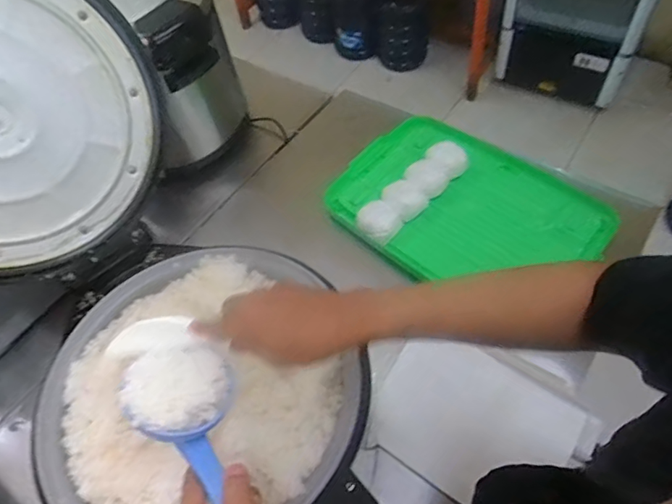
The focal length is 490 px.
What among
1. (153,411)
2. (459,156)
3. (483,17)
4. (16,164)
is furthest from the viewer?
(483,17)

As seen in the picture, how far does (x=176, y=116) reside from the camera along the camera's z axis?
3.821ft

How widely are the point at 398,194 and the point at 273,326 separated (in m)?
0.679

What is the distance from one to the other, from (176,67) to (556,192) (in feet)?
2.731

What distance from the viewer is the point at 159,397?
412mm

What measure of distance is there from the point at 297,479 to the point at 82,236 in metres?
0.401

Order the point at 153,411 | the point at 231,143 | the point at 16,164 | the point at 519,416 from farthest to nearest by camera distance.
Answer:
the point at 231,143 > the point at 519,416 > the point at 16,164 > the point at 153,411

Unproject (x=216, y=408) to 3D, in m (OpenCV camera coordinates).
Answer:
(-0.104, 0.137, 0.426)

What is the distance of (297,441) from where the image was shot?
0.502 metres

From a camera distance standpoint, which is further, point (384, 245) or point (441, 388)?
point (384, 245)

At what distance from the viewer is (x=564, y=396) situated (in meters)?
0.824

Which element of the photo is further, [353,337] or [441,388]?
[441,388]

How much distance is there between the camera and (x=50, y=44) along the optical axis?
56.9 centimetres

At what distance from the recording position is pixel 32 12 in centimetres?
55.9

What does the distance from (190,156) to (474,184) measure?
27.48 inches

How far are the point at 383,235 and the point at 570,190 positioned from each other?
41.2 centimetres

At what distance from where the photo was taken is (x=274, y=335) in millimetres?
431

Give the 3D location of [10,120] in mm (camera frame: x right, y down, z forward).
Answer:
(-378, -153, 566)

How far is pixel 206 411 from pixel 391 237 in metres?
0.648

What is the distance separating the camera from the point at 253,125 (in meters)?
1.277

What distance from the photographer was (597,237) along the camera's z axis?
1006 mm

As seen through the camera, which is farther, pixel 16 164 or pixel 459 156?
pixel 459 156

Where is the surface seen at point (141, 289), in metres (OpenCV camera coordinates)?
(-0.255, 0.049, 0.640)
